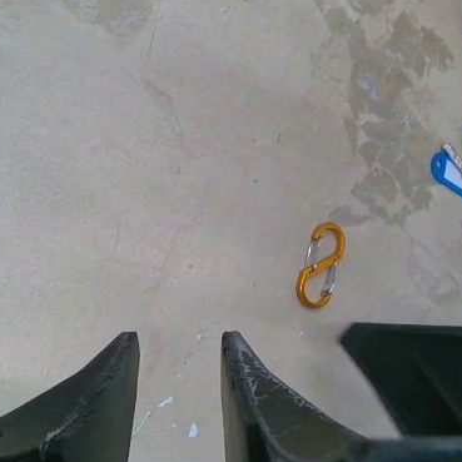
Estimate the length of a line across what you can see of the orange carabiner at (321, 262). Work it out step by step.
Real span: about 5.2 cm
Edges: (308, 305), (334, 224)
Span in the image = sqrt((334 - 308)^2 + (305 - 224)^2) = 85 px
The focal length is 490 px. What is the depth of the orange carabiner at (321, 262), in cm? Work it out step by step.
Depth = focal length * real span / span in the image = 490 * 5.2 / 85 = 30.0 cm
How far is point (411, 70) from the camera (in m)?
0.328
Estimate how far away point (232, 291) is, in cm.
26.1
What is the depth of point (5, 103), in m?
0.216
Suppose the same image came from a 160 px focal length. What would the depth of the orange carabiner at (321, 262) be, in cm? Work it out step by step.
Depth = focal length * real span / span in the image = 160 * 5.2 / 85 = 9.8 cm
